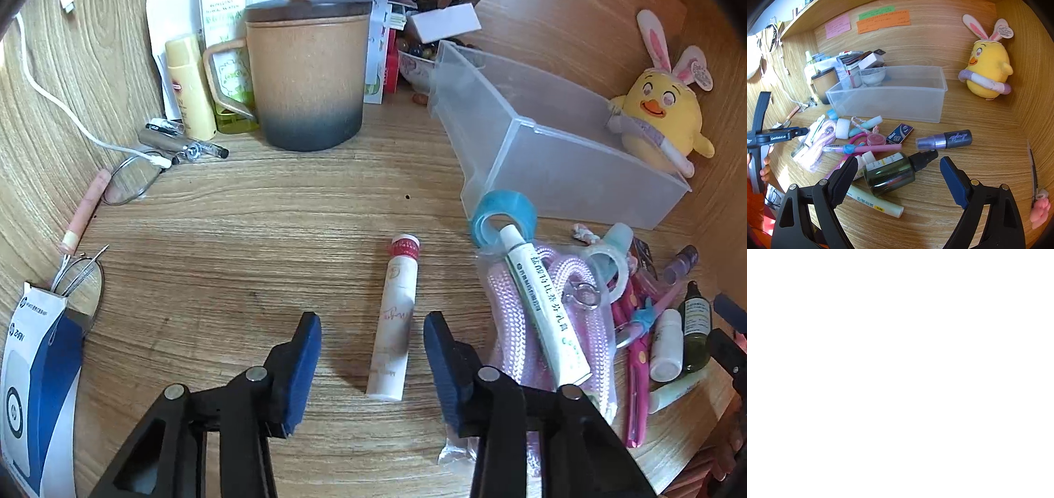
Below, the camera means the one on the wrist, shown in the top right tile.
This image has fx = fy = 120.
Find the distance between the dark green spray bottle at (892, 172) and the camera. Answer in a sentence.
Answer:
The distance from the camera to the dark green spray bottle at (892, 172) is 11.8 cm.
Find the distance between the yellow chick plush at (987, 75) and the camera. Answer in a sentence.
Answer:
The distance from the camera to the yellow chick plush at (987, 75) is 20.1 cm.
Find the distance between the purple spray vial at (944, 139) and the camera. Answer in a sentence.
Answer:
The distance from the camera to the purple spray vial at (944, 139) is 16.2 cm.
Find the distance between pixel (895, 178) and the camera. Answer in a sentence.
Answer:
The distance from the camera to pixel (895, 178) is 11.7 cm.
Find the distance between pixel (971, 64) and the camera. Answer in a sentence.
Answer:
The distance from the camera to pixel (971, 64) is 24.3 cm.
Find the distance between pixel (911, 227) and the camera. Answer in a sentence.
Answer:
The distance from the camera to pixel (911, 227) is 9.8 cm.
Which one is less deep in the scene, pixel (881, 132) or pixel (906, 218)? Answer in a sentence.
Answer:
In the depth comparison of pixel (881, 132) and pixel (906, 218), the closer one is pixel (906, 218).
